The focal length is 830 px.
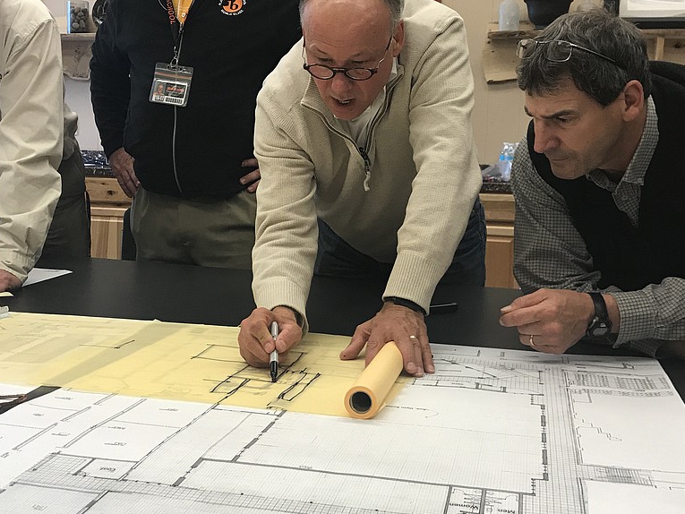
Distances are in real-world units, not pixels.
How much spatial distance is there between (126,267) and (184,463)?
1.18 metres

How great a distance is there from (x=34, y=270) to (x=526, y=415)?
1.30 m

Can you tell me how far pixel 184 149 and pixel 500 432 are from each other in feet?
4.90

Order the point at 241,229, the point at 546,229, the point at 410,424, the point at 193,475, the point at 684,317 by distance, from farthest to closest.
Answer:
the point at 241,229 > the point at 546,229 > the point at 684,317 > the point at 410,424 > the point at 193,475

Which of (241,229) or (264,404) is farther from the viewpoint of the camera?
(241,229)

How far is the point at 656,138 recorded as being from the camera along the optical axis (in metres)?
1.38

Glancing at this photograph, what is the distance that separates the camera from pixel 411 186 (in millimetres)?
1674

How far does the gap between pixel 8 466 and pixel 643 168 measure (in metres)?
1.08

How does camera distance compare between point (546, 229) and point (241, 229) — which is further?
point (241, 229)

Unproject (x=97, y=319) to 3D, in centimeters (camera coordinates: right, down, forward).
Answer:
(-43, 11, 145)

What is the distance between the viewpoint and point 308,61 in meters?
1.37

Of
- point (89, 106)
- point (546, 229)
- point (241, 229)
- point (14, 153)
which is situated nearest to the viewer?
point (546, 229)

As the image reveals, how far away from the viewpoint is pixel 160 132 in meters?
2.23

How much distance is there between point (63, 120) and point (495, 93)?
271 centimetres

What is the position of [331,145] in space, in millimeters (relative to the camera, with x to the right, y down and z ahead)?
(-21, -211, 1557)

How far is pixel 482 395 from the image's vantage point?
1082 mm

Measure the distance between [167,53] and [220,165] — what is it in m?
0.36

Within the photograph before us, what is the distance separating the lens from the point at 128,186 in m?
2.50

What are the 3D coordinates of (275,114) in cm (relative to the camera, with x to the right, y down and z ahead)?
(-12, -27, 153)

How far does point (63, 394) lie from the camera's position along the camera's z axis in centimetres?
105

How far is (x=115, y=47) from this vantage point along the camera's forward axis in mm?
2448

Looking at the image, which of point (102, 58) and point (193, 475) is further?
point (102, 58)

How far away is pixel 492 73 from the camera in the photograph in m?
4.27
